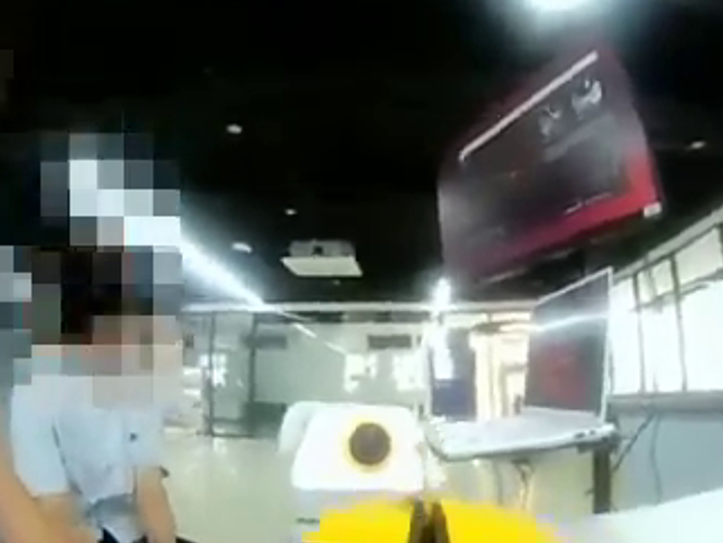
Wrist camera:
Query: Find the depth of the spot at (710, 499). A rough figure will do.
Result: 53 cm from the camera.
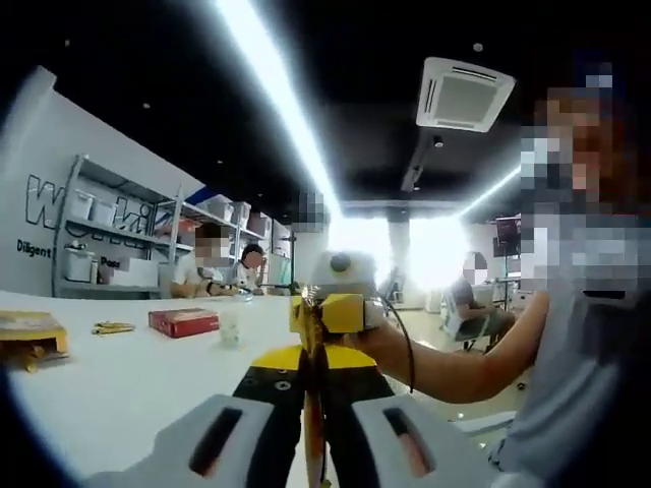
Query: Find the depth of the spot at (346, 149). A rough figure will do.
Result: 314 cm from the camera.
